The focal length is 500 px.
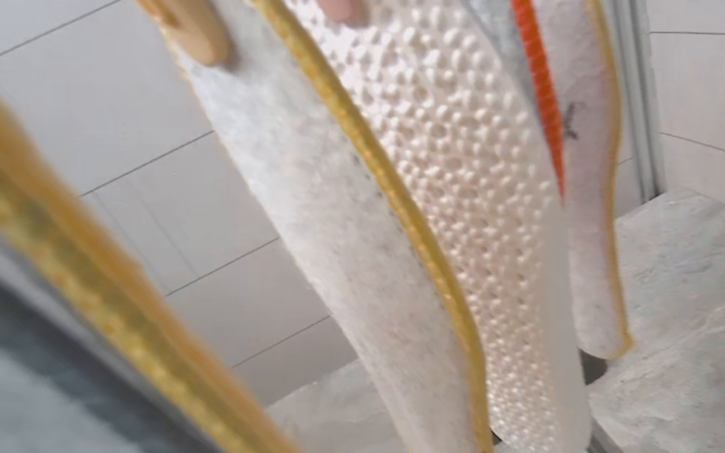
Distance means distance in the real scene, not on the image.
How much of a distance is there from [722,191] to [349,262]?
2.007 feet

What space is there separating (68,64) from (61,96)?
3.2 cm

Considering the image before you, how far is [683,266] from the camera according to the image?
52.0 centimetres

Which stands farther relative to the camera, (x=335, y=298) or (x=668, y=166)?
(x=668, y=166)

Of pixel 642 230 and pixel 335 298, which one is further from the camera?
pixel 642 230

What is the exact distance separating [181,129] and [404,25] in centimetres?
55.2

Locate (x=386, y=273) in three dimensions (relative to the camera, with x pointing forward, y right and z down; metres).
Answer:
(0.131, 0.007, 0.012)

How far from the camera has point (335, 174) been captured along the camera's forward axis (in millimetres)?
122

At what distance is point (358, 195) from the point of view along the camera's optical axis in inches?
4.78

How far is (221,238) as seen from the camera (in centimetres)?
68.8

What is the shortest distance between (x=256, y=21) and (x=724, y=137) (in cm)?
60.6

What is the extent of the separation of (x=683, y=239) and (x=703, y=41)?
20.9cm

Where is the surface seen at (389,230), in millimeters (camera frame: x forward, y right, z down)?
(120, 7, 1)

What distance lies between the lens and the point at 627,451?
367 mm

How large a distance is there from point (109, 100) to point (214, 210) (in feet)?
0.467

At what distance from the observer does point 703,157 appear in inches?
22.43

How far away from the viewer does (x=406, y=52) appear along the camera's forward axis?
0.463 ft

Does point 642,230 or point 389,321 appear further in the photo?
point 642,230

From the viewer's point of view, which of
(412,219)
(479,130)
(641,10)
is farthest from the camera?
(641,10)

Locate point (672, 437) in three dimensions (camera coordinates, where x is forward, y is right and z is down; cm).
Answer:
(35.7, 26.1, 16.4)

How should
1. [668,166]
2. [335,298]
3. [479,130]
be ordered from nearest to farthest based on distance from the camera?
1. [479,130]
2. [335,298]
3. [668,166]

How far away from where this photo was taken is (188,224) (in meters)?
0.681

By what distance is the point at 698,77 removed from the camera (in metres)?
0.539
